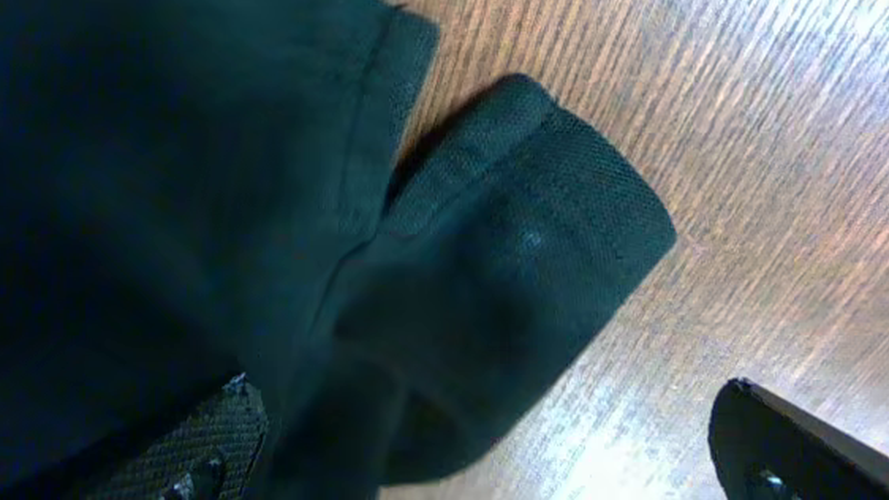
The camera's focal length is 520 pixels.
> In this camera frame, is the garment seen at (214, 247) above or below where the gripper is pointing, i.e. should it move up or down?
up
> What is the projected distance from the fingertips to the garment seen at (214, 247) along the approach direction?
around 0.029 m
> to reach the garment seen at (214, 247) do the jaws go right? Yes or no?
no
